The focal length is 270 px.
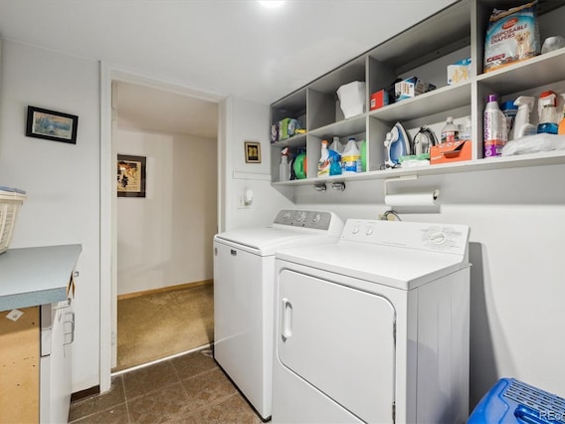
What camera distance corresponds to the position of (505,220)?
131 cm

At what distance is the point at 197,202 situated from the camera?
405 cm

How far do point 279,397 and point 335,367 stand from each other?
543 millimetres

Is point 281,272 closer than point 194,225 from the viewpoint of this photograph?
Yes

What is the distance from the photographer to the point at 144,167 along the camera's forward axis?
3.61m

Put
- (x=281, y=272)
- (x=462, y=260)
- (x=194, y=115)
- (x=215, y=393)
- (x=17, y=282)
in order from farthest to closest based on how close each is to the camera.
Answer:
(x=194, y=115)
(x=215, y=393)
(x=281, y=272)
(x=462, y=260)
(x=17, y=282)

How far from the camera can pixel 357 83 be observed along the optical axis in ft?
5.62

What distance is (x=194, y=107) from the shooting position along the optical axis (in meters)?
2.82

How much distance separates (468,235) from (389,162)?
580mm

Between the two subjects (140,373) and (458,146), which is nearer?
(458,146)

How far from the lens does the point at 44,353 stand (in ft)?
2.95

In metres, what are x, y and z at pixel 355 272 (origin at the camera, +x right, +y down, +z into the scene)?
(0.29, 0.24, 1.06)

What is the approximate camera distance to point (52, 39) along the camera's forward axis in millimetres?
1560

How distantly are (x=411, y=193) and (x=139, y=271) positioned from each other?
11.4ft

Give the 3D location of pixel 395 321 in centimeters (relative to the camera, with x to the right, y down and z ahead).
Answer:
(40, 38, 94)

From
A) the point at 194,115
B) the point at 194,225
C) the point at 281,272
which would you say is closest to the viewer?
the point at 281,272

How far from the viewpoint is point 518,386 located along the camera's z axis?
1.11 meters

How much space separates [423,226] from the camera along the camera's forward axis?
1.41 meters

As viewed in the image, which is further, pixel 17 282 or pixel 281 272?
pixel 281 272

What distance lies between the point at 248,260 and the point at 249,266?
1.4 inches

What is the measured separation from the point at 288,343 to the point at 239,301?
1.60 ft

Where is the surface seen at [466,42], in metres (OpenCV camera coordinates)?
(0.99, -0.91, 1.44)

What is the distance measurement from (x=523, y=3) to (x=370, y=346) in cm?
161
